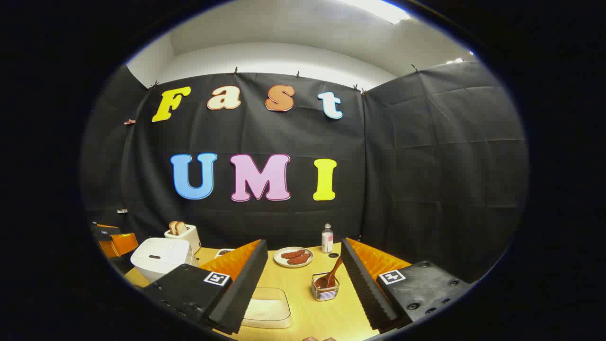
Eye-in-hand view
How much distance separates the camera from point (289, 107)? Roughly 971 millimeters.
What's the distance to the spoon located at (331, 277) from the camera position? Roughly 391 millimeters.
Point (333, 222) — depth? Roughly 1015 millimeters.
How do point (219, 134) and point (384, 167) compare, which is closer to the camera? Point (219, 134).
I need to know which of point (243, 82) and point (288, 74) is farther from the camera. Point (288, 74).
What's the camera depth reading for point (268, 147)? Roughly 901 millimeters.
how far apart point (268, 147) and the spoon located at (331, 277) Roughly 832 millimeters.
